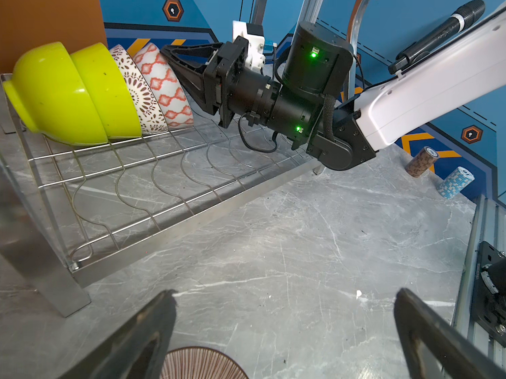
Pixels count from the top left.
How far past the fingertips, in the pointing direction, is the lime-green round bowls at x=50, y=90? Report lengths in m. 0.172m
Give the lateral move that would center the gripper on the lime-green round bowls at x=50, y=90. Report lengths in m. Left 0.234m
